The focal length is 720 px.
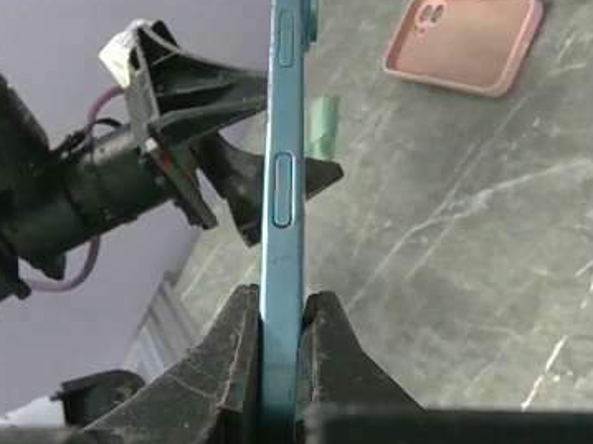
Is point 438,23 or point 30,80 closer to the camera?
point 438,23

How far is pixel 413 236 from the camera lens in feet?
1.736

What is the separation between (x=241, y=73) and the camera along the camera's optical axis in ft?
1.382

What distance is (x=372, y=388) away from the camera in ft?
0.294

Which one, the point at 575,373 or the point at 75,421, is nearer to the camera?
the point at 575,373

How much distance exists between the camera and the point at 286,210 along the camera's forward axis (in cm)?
13.3

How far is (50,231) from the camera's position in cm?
44.9

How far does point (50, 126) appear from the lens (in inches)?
29.97

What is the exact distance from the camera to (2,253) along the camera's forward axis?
44.7 centimetres

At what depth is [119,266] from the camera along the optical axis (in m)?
0.852

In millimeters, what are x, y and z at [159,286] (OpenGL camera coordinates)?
(-166, -78, -881)

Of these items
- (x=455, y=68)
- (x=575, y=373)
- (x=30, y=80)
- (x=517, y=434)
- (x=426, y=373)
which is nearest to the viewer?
(x=517, y=434)

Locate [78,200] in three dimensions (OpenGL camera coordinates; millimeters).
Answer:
(-134, 13, -445)

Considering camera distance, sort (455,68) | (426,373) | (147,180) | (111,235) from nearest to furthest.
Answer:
(147,180)
(426,373)
(455,68)
(111,235)

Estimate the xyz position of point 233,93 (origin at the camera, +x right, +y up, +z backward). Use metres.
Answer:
(-0.036, 0.074, -0.415)

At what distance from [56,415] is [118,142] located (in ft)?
0.804

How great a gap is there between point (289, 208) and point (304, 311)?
0.066ft

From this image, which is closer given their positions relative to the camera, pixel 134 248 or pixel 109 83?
pixel 109 83

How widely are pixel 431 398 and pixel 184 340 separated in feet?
1.259

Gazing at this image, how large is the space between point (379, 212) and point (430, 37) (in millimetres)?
152

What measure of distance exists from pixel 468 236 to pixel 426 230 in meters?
0.043

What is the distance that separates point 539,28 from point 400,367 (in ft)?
0.833

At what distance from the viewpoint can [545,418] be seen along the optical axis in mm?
34
